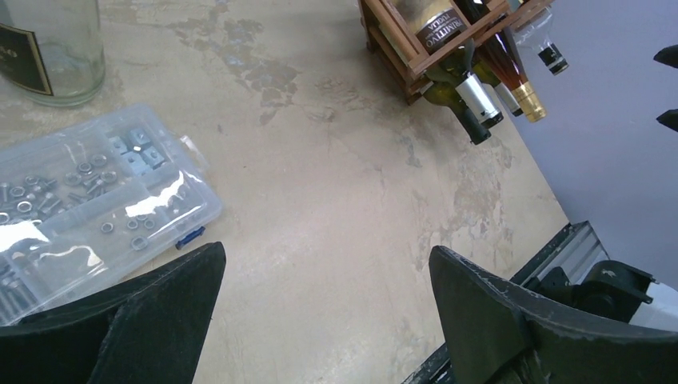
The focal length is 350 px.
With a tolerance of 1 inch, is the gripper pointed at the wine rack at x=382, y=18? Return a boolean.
False
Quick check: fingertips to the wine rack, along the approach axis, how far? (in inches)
That'd be 12.9 inches.
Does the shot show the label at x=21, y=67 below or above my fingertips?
In the shot, the label at x=21, y=67 is above the fingertips.
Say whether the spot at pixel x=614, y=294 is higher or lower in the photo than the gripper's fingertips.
The spot at pixel x=614, y=294 is lower in the photo.
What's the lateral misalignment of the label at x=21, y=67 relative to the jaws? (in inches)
10.1 inches left.
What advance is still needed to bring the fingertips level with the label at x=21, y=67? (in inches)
7.2 inches or so.
